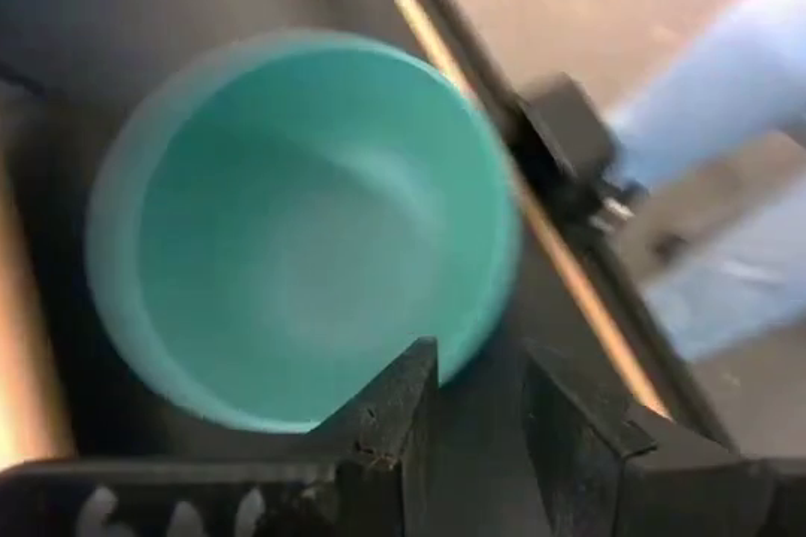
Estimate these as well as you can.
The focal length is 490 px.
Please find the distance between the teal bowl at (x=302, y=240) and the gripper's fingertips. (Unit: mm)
152 mm away.
